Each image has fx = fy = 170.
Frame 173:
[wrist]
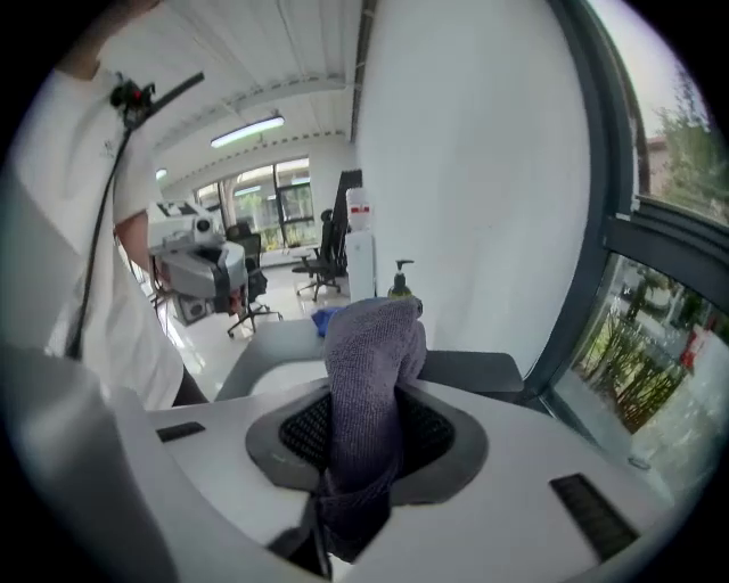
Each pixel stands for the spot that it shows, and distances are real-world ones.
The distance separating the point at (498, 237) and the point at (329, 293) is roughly 240.6 cm.
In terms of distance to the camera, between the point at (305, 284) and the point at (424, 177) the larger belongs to the point at (305, 284).
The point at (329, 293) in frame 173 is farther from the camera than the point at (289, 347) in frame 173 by 210.6 cm.
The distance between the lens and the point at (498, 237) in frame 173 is 25.7 cm.
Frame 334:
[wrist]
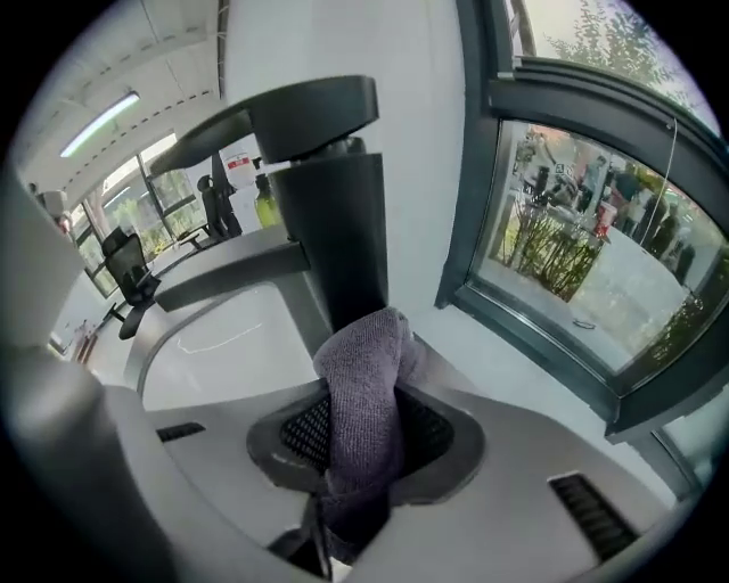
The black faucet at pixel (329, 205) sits 6.3 cm from the camera.
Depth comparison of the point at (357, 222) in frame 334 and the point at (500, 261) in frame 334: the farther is the point at (500, 261) in frame 334.
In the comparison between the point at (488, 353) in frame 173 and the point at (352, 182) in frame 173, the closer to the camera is the point at (488, 353) in frame 173.
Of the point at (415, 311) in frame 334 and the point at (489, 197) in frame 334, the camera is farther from the point at (415, 311) in frame 334.
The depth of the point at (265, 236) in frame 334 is 8.8 cm.
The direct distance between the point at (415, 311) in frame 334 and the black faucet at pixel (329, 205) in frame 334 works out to 53.6 cm.
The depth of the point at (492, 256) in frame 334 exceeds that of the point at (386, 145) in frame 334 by 30.1 cm.
